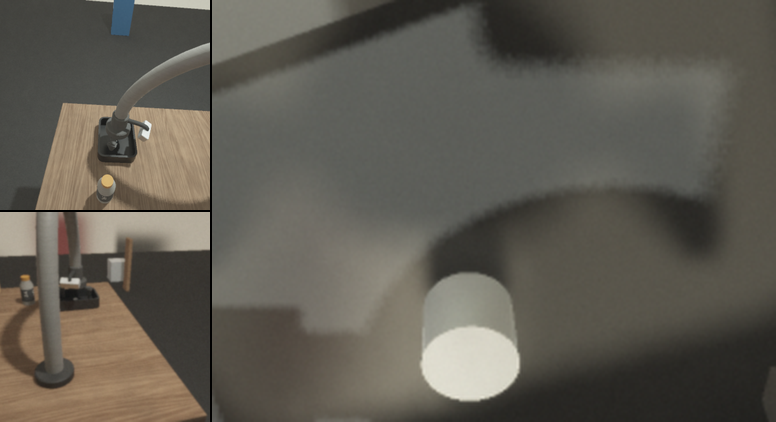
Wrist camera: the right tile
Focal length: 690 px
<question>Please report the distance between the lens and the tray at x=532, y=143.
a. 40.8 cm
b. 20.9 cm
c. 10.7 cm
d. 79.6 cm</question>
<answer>c</answer>
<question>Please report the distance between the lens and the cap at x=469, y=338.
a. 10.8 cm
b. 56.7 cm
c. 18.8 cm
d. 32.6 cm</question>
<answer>a</answer>
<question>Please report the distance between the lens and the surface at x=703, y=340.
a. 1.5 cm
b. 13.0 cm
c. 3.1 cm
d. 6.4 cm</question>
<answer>b</answer>
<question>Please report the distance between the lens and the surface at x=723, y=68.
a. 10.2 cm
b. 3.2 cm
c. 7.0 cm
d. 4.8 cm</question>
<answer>a</answer>
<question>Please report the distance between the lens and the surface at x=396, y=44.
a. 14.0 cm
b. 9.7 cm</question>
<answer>b</answer>
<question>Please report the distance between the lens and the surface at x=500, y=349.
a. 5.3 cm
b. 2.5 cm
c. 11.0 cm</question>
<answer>c</answer>
